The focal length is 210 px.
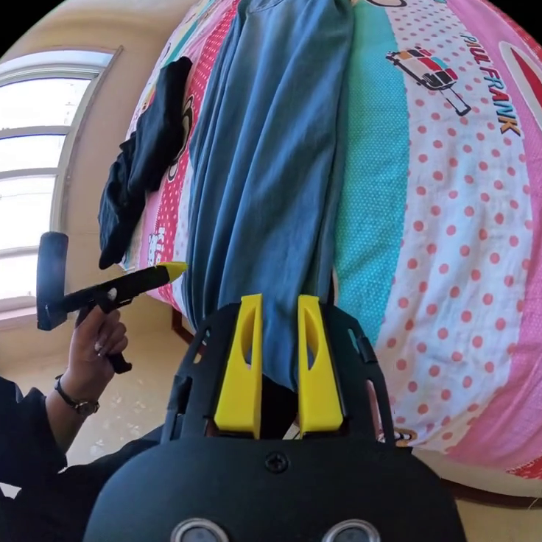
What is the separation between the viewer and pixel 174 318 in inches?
71.72

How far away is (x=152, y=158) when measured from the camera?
0.424 metres

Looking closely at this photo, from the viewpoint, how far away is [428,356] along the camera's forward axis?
0.128 m

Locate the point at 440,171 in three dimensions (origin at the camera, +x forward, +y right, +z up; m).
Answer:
(0.138, 0.149, 0.097)

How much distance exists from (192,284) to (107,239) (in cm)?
52.7

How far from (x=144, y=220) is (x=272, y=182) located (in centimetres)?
50.5

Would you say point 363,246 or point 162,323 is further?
point 162,323

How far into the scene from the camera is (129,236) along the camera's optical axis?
602mm

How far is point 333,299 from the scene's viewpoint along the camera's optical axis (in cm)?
19.0

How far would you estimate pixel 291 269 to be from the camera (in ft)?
0.651

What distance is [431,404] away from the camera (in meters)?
0.114

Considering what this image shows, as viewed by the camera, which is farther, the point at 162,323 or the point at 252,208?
the point at 162,323

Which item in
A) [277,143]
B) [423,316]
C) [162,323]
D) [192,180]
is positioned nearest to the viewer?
[423,316]

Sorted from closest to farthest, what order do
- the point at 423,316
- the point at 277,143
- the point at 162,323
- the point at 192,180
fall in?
the point at 423,316, the point at 277,143, the point at 192,180, the point at 162,323

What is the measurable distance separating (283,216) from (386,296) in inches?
4.85

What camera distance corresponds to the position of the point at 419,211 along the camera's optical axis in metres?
0.152

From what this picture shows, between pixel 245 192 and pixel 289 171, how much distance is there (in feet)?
0.166

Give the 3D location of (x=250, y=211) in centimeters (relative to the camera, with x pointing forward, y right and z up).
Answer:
(21.2, -2.1, 6.2)

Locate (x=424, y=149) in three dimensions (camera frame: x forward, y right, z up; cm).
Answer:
(14.6, 14.0, 12.0)

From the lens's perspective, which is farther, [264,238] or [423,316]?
[264,238]

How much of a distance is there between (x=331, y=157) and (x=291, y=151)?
3.9cm

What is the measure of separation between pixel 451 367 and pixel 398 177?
171mm

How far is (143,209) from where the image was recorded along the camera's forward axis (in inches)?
22.11
